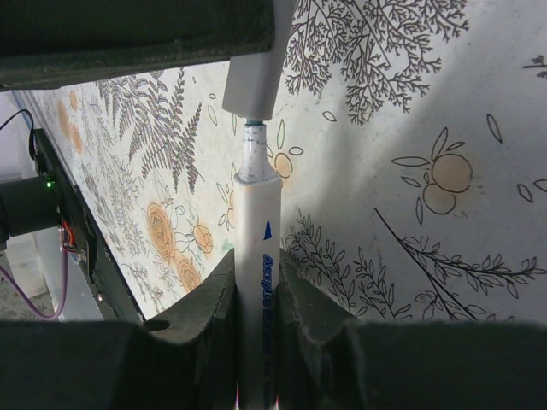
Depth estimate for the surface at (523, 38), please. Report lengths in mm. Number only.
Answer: 76
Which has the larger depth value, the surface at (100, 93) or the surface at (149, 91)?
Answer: surface at (100, 93)
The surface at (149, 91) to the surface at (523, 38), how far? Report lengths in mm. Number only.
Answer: 181
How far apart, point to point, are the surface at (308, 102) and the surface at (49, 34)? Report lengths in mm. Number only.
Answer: 75
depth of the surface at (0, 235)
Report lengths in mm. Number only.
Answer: 374
